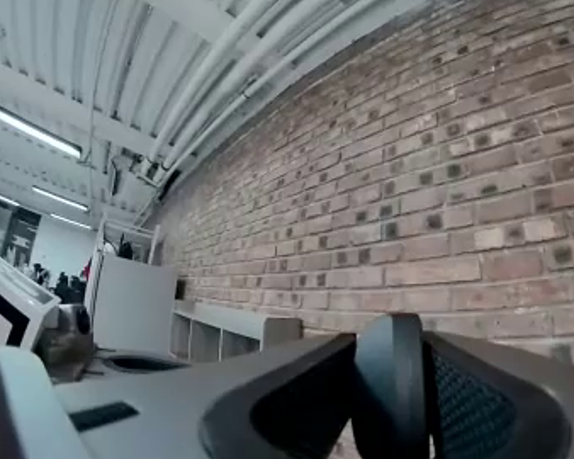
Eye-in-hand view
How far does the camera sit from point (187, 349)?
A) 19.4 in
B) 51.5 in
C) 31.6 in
B) 51.5 in
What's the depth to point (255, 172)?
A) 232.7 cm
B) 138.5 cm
B) 138.5 cm
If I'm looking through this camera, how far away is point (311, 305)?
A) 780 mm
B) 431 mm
A) 780 mm
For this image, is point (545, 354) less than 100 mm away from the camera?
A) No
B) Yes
A) No
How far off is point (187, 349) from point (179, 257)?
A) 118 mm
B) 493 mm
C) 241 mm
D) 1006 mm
D) 1006 mm
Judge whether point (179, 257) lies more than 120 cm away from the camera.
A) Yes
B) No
A) Yes
